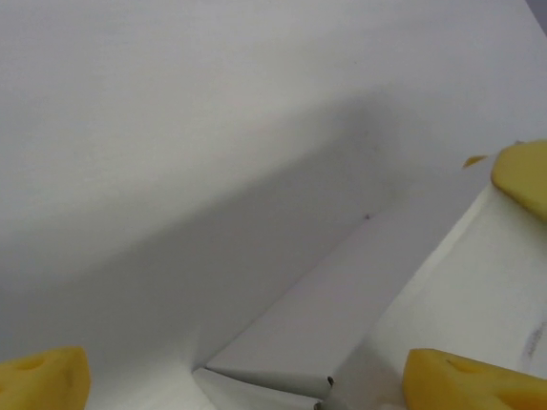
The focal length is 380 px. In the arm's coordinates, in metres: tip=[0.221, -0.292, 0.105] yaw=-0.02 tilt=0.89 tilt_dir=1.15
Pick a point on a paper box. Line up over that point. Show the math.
Paper box: pixel (486, 242)
Where the gripper would land: (160, 362)
Gap right in the picture ~ 0.083 m
Gap up in the picture ~ 0.039 m
Picture right, in the arm's axes = (cos(yaw), sin(yaw)) = (cos(-0.02), sin(-0.02)) = (1.000, -0.020)
Picture up, in the arm's axes = (-sin(yaw), cos(yaw)) = (0.020, 1.000)
Move = gap right * picture right + gap up * picture up = 0.083 * (1.000, -0.020) + 0.039 * (0.020, 1.000) = (0.084, 0.037) m
Target = tip + move = (0.221, -0.292) + (0.084, 0.037) = (0.305, -0.255) m
Length of the move = sqrt(0.084**2 + 0.037**2) = 0.092 m
Lined up already (within 0.02 m)? 0.092 >= 0.02, so no
